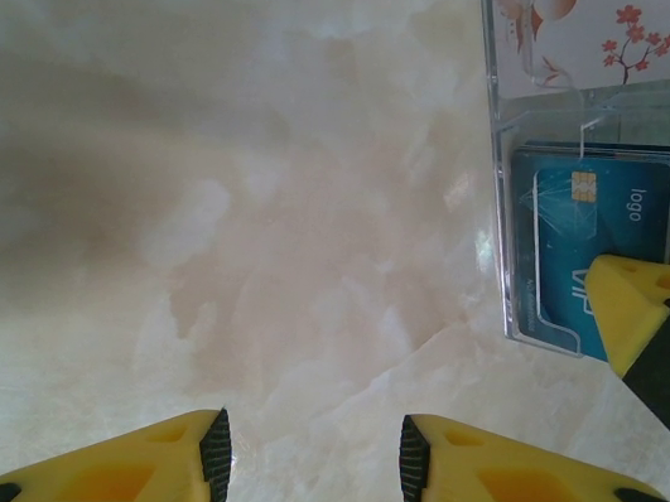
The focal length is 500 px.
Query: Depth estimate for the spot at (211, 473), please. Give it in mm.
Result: 82
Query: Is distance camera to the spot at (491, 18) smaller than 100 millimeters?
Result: No
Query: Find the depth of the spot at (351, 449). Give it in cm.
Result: 18.2
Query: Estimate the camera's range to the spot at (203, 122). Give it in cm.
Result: 11.9
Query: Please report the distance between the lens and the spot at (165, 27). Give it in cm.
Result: 10.8
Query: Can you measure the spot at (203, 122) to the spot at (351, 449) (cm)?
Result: 12.7
